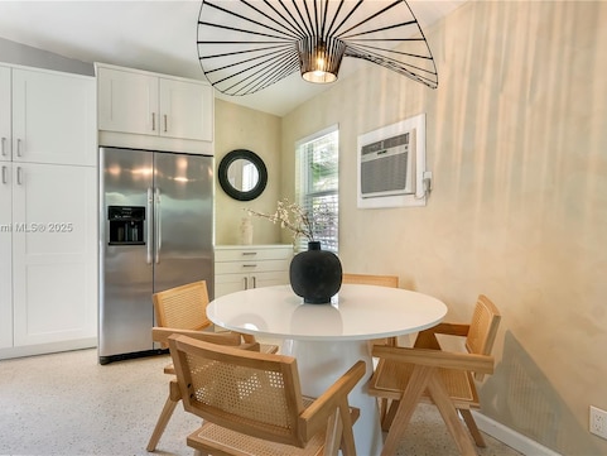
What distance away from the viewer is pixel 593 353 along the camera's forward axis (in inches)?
60.2

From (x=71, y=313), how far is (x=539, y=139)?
11.6ft

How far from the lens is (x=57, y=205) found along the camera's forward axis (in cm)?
312

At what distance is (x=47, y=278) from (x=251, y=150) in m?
2.26

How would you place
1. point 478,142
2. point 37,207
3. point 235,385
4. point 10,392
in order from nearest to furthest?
point 235,385
point 478,142
point 10,392
point 37,207

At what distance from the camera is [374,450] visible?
168 cm

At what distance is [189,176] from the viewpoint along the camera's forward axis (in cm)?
324

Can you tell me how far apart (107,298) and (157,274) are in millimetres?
393

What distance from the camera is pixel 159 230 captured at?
10.2 ft

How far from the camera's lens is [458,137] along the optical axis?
2.13 meters

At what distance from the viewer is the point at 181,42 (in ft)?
9.70

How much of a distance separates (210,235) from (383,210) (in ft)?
4.98

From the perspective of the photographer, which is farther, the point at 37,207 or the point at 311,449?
the point at 37,207

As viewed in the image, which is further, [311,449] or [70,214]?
[70,214]

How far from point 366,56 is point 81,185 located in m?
2.62

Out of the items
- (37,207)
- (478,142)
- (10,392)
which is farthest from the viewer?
(37,207)

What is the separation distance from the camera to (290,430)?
102cm

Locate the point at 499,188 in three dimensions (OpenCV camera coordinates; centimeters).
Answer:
(101, -20, 191)

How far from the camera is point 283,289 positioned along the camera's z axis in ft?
6.87

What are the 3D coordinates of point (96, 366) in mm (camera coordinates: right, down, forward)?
(-1574, 1058, 2907)

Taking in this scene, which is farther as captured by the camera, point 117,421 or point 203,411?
point 117,421

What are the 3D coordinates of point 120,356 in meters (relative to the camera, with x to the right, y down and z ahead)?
(-1.47, 1.03, 3.06)

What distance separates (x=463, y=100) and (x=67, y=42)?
312 centimetres
